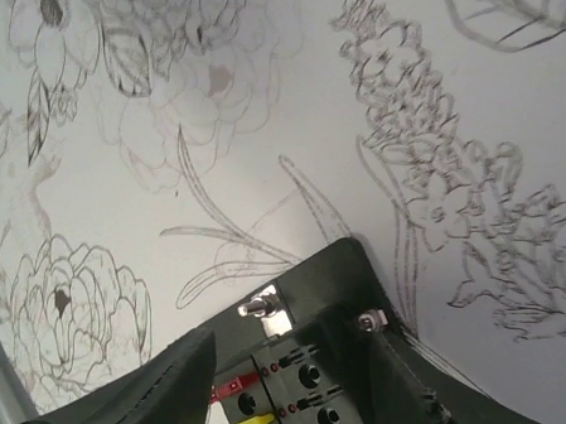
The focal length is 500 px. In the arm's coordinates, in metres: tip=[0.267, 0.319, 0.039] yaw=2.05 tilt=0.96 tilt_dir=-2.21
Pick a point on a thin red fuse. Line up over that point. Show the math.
Thin red fuse: pixel (240, 382)
Where the gripper would land: (308, 334)
Offset right in the image ≈ -0.026 m
Offset up in the image ≈ -0.019 m
Image right, in the arm's axes = (cos(yaw), sin(yaw)) = (cos(2.05), sin(2.05)) = (-0.461, 0.887)
Image up, in the arm's axes = (-sin(yaw), cos(yaw)) = (-0.887, -0.461)
Move = offset right × image right + offset up × image up = -0.026 × (-0.461, 0.887) + (-0.019) × (-0.887, -0.461) = (0.029, -0.014) m
New position = tip + move = (0.267, 0.319) + (0.029, -0.014) = (0.296, 0.305) m
Distance to move = √(0.029² + (-0.014)²) = 0.032 m
Lined up before moving (within 0.02 m)? 0.032 ≥ 0.02, so no
